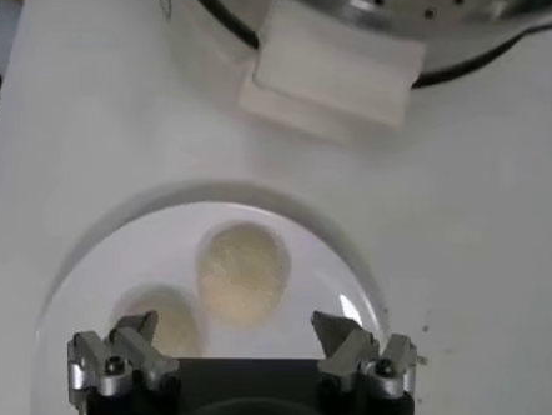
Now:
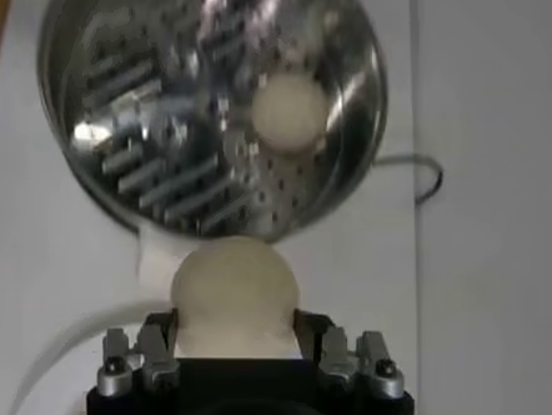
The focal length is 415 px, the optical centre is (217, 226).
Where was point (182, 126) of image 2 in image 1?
out of view
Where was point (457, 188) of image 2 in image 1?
out of view
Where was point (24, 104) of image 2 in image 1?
out of view
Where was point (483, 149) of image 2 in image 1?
out of view
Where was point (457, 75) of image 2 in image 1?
out of view
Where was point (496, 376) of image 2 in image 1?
out of view
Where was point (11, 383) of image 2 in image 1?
[55, 254]
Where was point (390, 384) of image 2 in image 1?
on the gripper
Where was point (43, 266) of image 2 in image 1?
[104, 117]
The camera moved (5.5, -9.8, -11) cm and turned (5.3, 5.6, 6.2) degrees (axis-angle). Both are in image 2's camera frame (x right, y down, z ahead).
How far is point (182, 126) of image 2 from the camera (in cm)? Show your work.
Match in image 1: out of view, so can't triangulate
Depth by eye ≈ 40.5 cm
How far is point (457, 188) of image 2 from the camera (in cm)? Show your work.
Match in image 1: out of view, so can't triangulate
Depth by eye ≈ 50.8 cm
